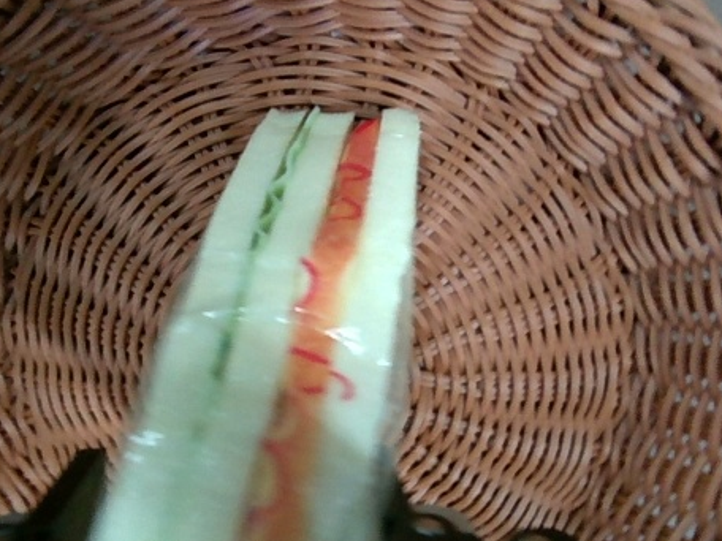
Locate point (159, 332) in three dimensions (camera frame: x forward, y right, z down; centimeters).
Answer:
(20.6, -6.9, 2.1)

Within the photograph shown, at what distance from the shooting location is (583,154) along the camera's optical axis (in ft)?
0.62

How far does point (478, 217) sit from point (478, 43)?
5.2 centimetres

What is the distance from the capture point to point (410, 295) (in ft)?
0.52

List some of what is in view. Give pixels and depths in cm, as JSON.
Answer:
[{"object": "sandwich", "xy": [284, 402], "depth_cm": 12.5}]

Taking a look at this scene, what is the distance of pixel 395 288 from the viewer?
5.67 inches

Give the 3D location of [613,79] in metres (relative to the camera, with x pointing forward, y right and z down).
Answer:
(0.165, 0.066, -0.050)

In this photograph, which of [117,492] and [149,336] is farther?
[149,336]

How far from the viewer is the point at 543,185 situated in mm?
197

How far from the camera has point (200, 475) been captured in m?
0.12

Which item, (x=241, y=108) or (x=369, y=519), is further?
(x=241, y=108)

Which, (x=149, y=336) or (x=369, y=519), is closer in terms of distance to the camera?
(x=369, y=519)

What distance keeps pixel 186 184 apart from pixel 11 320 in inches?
3.20

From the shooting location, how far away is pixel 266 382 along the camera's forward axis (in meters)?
0.13

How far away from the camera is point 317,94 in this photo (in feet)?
0.63

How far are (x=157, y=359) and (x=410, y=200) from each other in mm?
75

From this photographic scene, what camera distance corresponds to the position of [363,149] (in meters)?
0.17

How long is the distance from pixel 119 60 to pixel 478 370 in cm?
15.1
